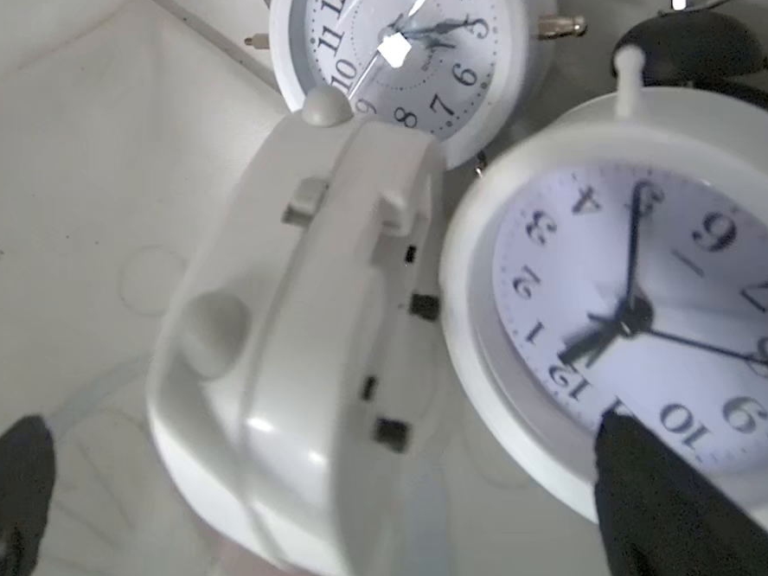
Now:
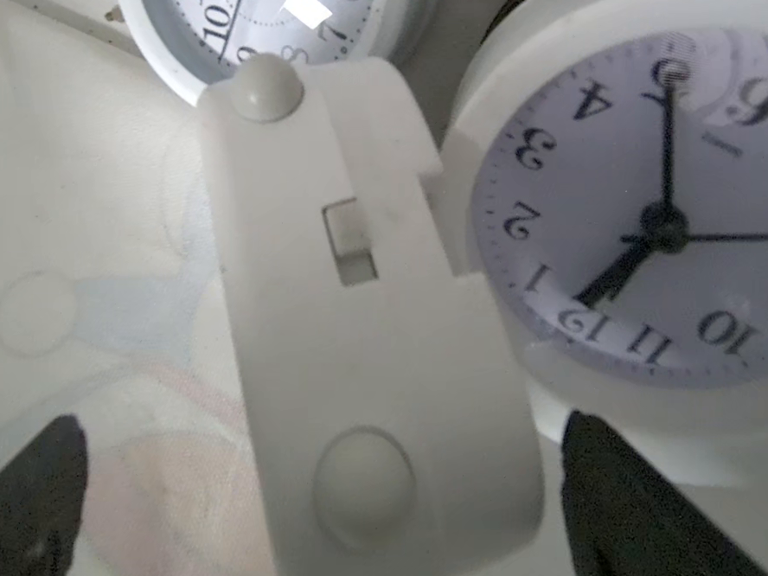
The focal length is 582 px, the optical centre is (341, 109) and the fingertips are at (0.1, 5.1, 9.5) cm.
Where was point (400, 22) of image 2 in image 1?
[504, 114]
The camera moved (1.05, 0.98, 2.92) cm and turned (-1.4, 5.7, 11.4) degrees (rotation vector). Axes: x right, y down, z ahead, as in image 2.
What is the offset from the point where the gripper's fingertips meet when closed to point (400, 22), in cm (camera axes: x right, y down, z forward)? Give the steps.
Match in image 1: (504, 114)
Lens distortion: small, but non-square pixels can throw off triangulation
Depth ~ 13.7 cm
Right of the camera = (x - centre x) * depth / focal length = (400 - 341) * 13.7 / 582 = 1.4 cm
Down from the camera = (y - centre y) * depth / focal length = (22 - 109) * 13.7 / 582 = -2.0 cm
Offset = (right, down, depth) - fingertips = (1.4, -2.0, 13.7) - (0.1, 5.1, 9.5) = (1.3, -7.1, 4.2) cm
Between the fingers? no
